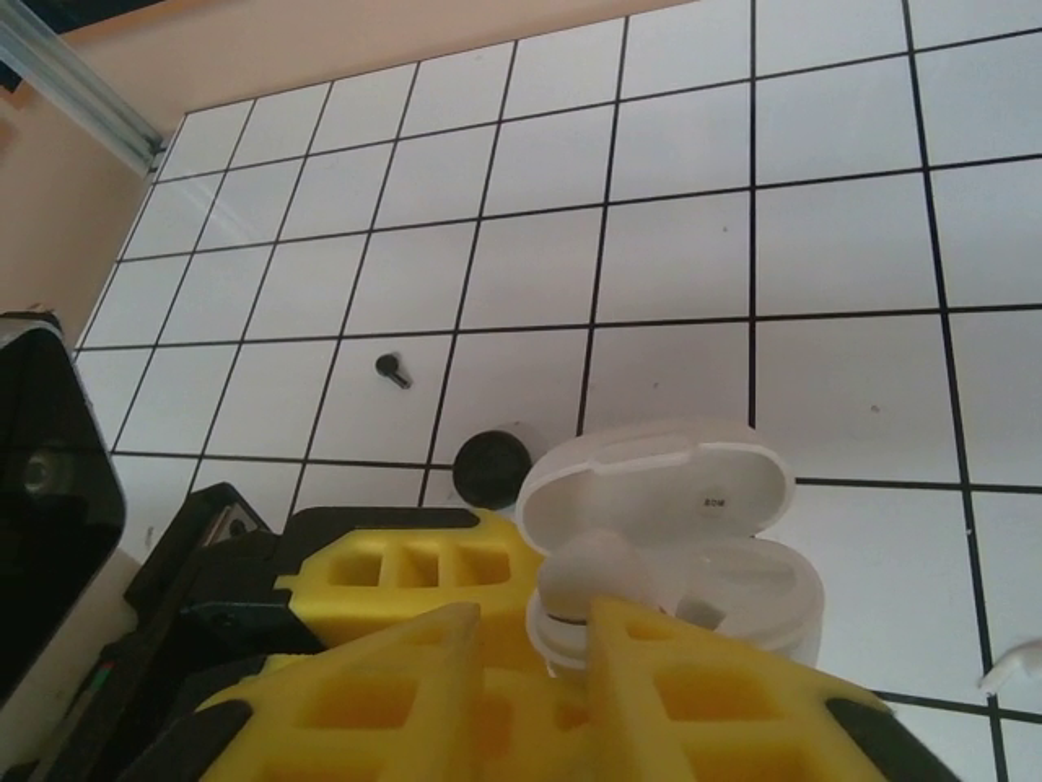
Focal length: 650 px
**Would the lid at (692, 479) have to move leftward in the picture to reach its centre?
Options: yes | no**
yes

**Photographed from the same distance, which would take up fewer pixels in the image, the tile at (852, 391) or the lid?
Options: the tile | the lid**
the lid

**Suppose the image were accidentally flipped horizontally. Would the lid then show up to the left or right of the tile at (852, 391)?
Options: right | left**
right

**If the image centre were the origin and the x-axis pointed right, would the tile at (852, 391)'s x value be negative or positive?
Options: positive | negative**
positive

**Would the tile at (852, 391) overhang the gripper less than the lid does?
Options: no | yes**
no

